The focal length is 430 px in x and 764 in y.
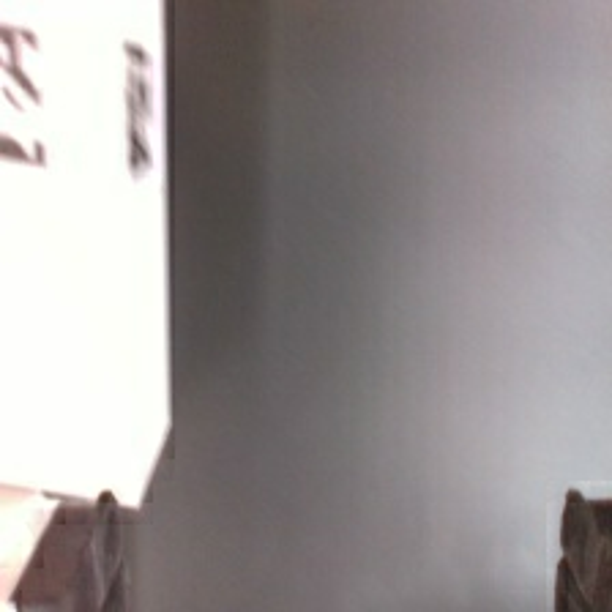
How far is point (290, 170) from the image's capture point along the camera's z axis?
0.153m
